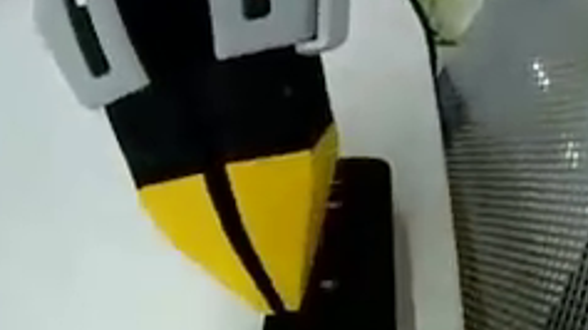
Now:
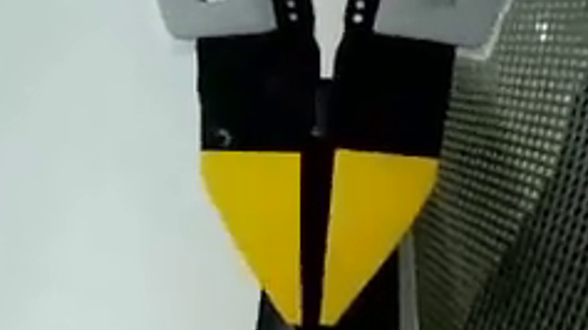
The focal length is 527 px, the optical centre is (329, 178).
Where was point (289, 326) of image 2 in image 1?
moved
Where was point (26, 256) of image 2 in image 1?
[70, 279]
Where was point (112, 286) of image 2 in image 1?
[156, 312]
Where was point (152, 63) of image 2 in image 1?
hidden
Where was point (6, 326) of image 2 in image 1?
out of view
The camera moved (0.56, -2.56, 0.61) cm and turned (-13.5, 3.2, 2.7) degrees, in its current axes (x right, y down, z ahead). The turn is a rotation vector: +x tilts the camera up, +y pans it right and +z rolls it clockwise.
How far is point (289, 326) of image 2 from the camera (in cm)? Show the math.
Match in image 1: it moved, so can't triangulate
Depth: about 11.3 cm
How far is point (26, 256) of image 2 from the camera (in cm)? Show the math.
Match in image 1: (70, 279)
Lens distortion: too large to triangulate
Depth: about 15.6 cm
